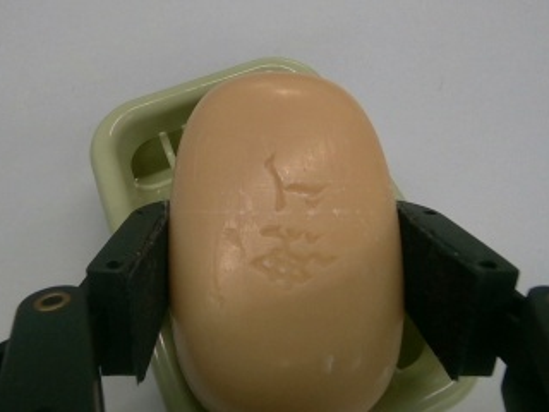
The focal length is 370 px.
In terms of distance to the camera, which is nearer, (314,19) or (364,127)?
(364,127)

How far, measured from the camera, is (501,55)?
19.0 centimetres

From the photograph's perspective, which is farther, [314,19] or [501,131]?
[314,19]

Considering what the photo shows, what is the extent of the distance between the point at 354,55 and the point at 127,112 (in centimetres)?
11.5

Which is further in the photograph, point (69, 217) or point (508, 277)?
point (69, 217)

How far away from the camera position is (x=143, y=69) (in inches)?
6.76

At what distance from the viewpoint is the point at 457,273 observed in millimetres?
73

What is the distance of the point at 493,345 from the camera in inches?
2.86

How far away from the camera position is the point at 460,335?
73 mm

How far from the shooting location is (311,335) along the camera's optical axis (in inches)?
2.88

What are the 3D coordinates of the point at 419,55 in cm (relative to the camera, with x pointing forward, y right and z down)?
(18.7, 7.0, -7.3)

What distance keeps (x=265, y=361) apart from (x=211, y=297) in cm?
1.6

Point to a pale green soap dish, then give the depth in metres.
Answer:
[127,146], 0.124 metres

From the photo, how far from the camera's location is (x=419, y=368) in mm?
98

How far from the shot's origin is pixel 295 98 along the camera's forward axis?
0.088m

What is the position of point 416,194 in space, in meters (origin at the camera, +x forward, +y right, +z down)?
(0.155, 0.056, -0.004)

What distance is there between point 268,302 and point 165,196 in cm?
7.2
